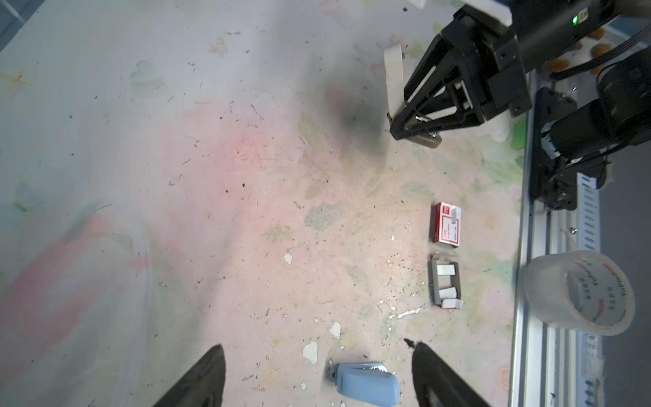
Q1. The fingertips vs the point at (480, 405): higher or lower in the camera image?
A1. The fingertips are higher in the camera image.

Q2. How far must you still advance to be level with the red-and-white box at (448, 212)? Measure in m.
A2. About 0.215 m.

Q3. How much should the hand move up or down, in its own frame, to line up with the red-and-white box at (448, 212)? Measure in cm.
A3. Go 4.0 cm down.

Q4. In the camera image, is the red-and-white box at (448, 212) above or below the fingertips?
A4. In the camera image, the red-and-white box at (448, 212) is above the fingertips.

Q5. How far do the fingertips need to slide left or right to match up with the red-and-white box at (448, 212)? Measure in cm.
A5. About 18.0 cm right.

